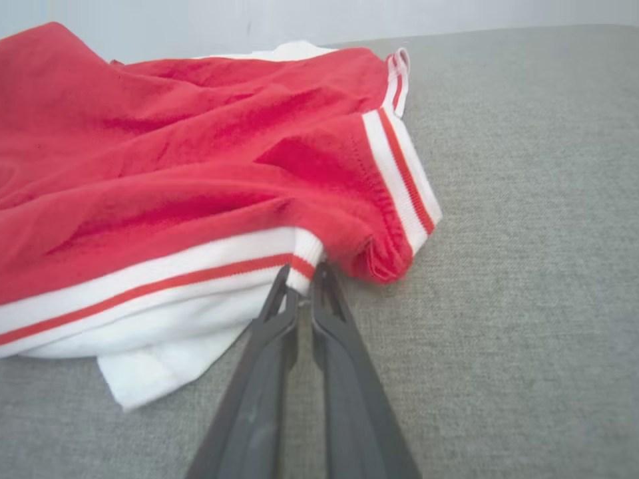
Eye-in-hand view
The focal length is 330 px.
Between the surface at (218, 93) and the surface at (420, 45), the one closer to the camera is the surface at (218, 93).
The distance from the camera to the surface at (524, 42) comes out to 0.298 m.
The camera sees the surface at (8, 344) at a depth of 0.116 m.
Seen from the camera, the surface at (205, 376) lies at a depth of 0.116 m.
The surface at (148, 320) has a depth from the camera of 0.117 m.
